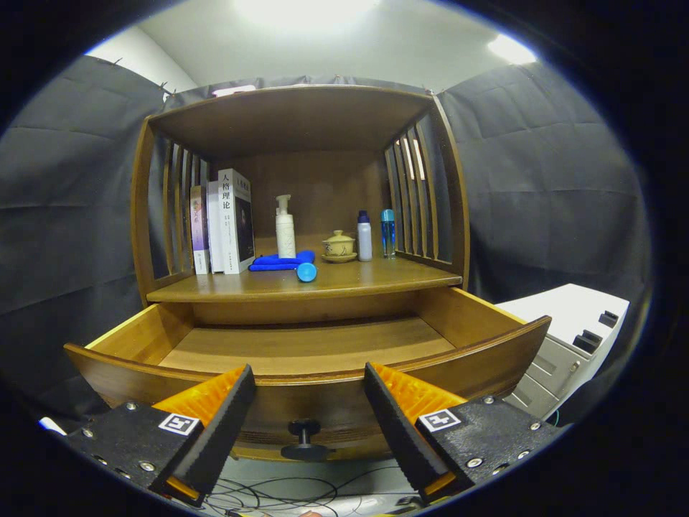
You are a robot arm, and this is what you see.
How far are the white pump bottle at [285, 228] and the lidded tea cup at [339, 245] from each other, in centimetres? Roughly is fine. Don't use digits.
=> fourteen centimetres
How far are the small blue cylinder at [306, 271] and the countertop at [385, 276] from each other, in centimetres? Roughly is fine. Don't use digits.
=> thirteen centimetres
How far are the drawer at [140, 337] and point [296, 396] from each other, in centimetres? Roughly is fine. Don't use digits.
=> twenty-eight centimetres
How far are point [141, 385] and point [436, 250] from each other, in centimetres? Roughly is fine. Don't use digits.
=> forty-nine centimetres
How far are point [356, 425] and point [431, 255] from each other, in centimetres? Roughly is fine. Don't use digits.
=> thirty-nine centimetres
